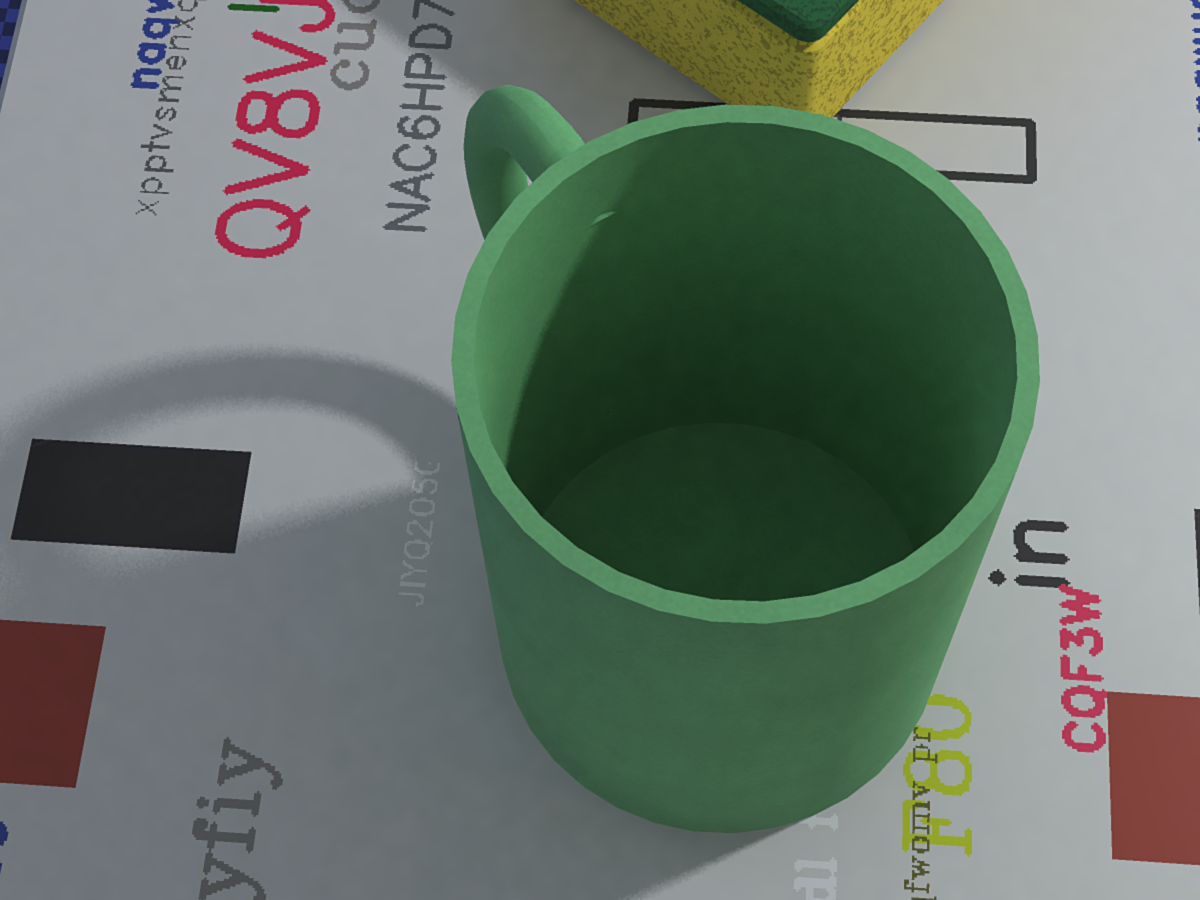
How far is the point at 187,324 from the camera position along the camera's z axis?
397 millimetres

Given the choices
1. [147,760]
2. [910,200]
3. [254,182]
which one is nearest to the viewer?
[910,200]

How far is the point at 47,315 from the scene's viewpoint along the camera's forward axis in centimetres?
39.8

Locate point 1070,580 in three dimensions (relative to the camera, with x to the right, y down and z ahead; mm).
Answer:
(84, 23, 371)

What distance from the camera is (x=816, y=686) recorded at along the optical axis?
0.943 ft

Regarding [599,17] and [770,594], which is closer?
[770,594]

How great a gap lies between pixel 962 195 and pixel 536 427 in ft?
0.289

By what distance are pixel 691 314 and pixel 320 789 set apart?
104mm

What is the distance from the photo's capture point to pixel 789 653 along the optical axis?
0.894 feet

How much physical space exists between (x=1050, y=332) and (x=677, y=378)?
7.8 centimetres

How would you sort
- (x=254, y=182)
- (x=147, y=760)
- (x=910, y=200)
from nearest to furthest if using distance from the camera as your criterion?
(x=910, y=200)
(x=147, y=760)
(x=254, y=182)

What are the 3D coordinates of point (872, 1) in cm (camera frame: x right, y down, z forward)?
(5.1, -8.4, 38.9)

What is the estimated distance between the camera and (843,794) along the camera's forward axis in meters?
0.350

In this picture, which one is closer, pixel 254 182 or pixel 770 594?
pixel 770 594

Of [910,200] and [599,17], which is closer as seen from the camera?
[910,200]

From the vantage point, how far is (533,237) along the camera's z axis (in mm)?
295

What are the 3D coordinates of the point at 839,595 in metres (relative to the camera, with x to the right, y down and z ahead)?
(0.030, 0.018, 0.263)

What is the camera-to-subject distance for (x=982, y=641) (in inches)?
14.41

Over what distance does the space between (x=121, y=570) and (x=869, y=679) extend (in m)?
0.149

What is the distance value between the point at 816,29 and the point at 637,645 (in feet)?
0.480

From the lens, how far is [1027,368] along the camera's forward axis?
0.276 metres

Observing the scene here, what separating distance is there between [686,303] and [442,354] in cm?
6.9

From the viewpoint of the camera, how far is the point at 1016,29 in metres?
0.423
